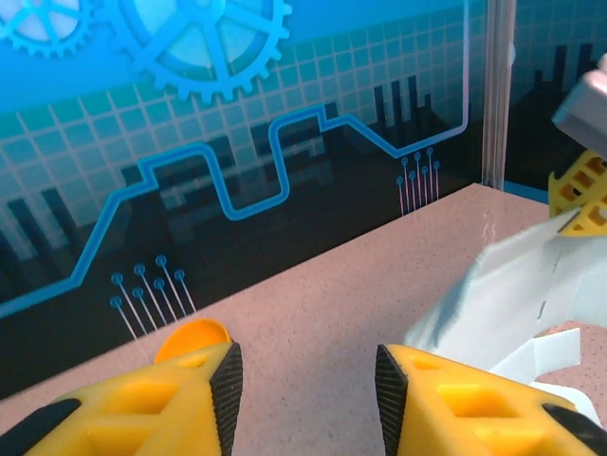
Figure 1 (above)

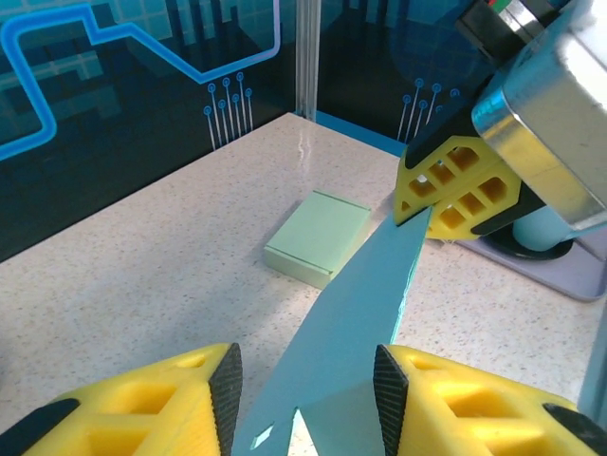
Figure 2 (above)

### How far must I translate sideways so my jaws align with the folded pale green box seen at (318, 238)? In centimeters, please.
1.2 right

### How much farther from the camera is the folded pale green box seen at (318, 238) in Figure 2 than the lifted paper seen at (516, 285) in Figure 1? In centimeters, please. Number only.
27.4

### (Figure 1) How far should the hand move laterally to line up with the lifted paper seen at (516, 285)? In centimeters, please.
14.5 right

